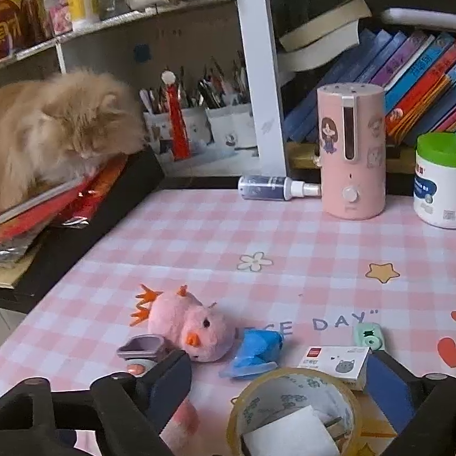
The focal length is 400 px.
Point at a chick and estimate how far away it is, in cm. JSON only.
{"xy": [193, 325], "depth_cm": 31.2}
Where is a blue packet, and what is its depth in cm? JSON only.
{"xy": [257, 349], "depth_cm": 30.9}
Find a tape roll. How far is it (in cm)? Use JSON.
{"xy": [296, 420], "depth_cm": 24.7}
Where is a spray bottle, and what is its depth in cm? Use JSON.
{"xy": [278, 188], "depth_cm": 55.2}
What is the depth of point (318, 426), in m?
0.24
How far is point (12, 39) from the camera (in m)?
0.61
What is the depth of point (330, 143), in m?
0.46
